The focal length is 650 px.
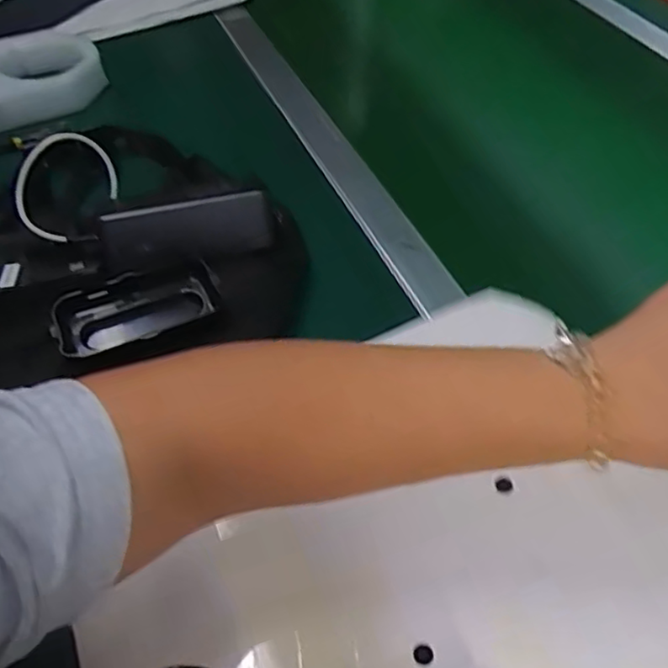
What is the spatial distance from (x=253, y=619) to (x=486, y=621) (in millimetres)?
122

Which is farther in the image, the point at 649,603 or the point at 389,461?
the point at 649,603

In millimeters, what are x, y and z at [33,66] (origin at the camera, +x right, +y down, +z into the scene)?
(-324, -289, 696)

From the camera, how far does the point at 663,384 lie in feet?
0.871

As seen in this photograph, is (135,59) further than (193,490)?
Yes

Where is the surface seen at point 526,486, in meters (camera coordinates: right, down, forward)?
(0.114, 0.091, 0.384)

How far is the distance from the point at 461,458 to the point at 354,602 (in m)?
0.115

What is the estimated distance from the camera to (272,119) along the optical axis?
940 mm

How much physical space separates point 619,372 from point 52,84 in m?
0.641

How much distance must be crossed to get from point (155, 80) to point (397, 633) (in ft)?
2.553

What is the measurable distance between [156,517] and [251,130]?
77.5 cm

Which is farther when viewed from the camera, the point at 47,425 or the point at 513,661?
the point at 513,661

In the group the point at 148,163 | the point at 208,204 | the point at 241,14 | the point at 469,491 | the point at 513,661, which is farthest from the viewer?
the point at 241,14

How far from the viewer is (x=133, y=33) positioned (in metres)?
0.809

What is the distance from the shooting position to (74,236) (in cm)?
47.2

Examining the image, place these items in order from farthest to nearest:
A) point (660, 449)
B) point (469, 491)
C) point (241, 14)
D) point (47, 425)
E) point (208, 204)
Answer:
point (241, 14), point (208, 204), point (469, 491), point (660, 449), point (47, 425)

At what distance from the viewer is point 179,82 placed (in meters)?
0.883

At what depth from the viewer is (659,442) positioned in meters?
0.277

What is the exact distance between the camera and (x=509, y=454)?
289mm

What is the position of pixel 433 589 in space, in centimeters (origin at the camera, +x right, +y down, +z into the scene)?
(5.4, 13.8, 34.8)

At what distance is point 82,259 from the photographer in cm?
47.6

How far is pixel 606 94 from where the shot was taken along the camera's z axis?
952 millimetres

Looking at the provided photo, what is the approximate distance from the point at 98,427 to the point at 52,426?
0.017 meters
